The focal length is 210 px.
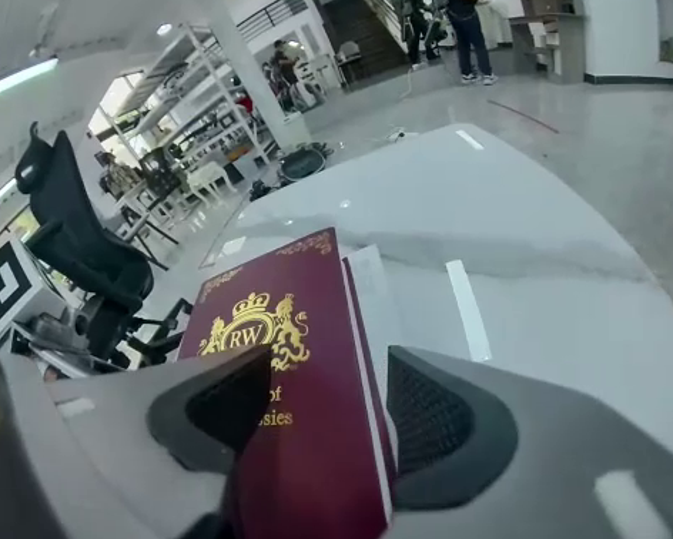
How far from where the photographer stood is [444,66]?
1.703 metres

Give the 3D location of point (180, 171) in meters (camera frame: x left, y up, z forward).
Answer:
(2.249, 1.344, 2.477)

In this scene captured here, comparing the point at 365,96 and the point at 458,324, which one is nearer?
the point at 458,324

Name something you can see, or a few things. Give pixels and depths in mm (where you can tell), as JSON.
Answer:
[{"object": "chair", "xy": [79, 234]}, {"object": "tabletop", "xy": [519, 270], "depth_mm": 150}]

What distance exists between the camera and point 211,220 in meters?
1.928

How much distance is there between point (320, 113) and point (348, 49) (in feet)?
5.996

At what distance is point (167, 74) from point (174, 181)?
1.368 meters

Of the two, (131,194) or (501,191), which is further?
(131,194)

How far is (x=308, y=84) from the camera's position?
2.357 m

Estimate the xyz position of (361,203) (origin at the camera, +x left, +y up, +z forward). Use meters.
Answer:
(-0.035, 0.091, 0.286)

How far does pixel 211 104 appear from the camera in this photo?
1.808 meters

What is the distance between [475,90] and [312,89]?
2146mm

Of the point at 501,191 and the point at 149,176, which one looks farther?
the point at 149,176

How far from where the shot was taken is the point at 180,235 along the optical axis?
6.815 feet

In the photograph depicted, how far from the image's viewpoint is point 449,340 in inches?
5.85

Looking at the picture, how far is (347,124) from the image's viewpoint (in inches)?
83.80

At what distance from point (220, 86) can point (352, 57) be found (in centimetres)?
253.0

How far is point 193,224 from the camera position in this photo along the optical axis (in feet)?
6.912
